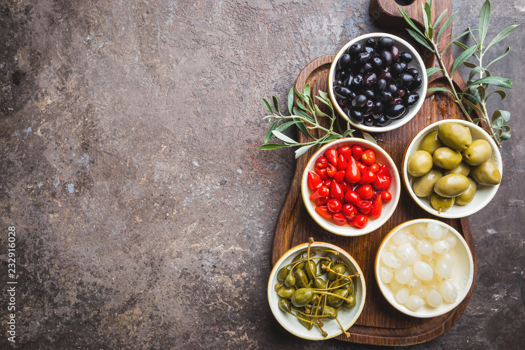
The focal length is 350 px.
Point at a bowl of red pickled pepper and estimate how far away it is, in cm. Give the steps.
Position in the image: (350, 187)
Endpoints: (302, 197), (399, 177)
Apparent span = √((399 − 302)² + (197 − 177)²) = 99 px
Real span ≈ 9.7 cm
Depth = focal length × real span ÷ apparent span = 350 × 9.7 ÷ 99 = 34.3 cm
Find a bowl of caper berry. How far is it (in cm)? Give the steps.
Position in the image: (316, 290)
Endpoints: (291, 248), (346, 336)
Apparent span = √((346 − 291)² + (336 − 248)²) = 104 px
Real span ≈ 10.3 cm
Depth = focal length × real span ÷ apparent span = 350 × 10.3 ÷ 104 = 34.7 cm
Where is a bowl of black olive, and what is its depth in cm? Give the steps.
Position in the image: (377, 82)
Endpoints: (358, 127), (396, 37)
Apparent span = √((396 − 358)² + (127 − 37)²) = 98 px
Real span ≈ 9.4 cm
Depth = focal length × real span ÷ apparent span = 350 × 9.4 ÷ 98 = 33.6 cm
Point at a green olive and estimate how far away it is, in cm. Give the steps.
Position in the image: (454, 135)
Endpoints: (438, 127), (471, 143)
Apparent span = √((471 − 438)² + (143 − 127)²) = 37 px
Real span ≈ 3.5 cm
Depth = focal length × real span ÷ apparent span = 350 × 3.5 ÷ 37 = 33.1 cm
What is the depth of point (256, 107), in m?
0.42
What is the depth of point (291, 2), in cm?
41.7
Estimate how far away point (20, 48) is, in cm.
42.0
